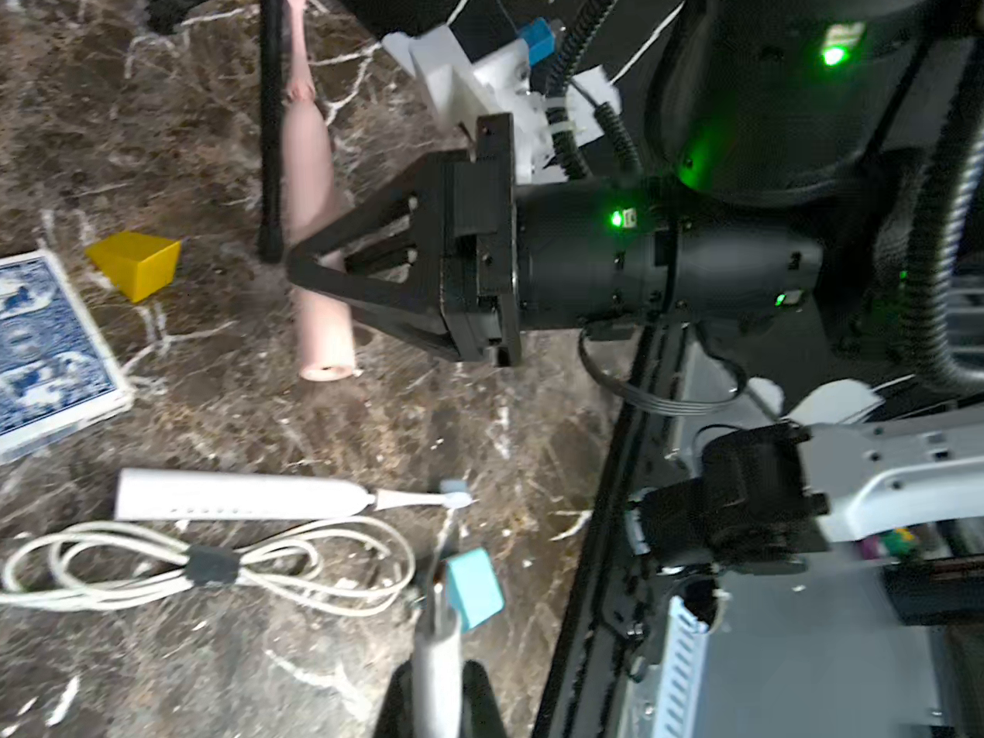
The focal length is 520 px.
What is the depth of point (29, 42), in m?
0.344
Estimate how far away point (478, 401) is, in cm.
43.1
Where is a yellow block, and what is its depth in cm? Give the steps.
Position in the image: (137, 258)
Edge pixels: (111, 281), (159, 237)
Span in the image = √((159 − 111)² + (281 − 237)²) = 65 px
Real span ≈ 3.8 cm
Depth = focal length × real span ÷ span in the image = 520 × 3.8 ÷ 65 = 30.4 cm
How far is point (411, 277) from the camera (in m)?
0.202
